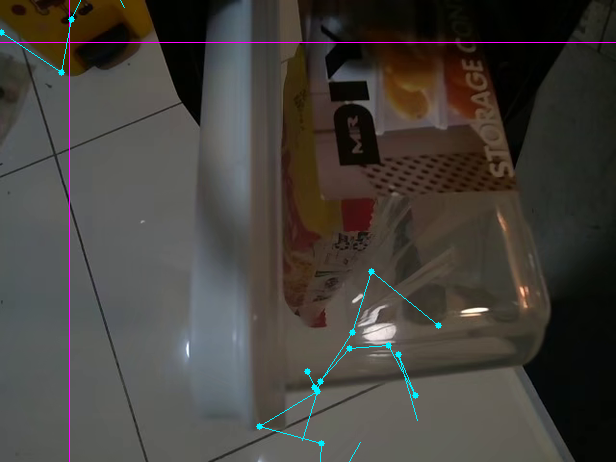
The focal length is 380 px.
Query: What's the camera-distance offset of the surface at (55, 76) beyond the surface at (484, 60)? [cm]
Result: 64.9 cm
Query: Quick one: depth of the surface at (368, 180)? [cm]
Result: 6.2 cm
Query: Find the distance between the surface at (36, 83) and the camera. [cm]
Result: 71.5 cm
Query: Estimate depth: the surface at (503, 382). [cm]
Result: 53.0 cm
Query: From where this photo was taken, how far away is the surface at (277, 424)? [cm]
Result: 6.3 cm
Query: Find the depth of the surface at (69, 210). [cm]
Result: 62.6 cm
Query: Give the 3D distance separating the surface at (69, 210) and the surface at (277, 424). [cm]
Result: 69.0 cm
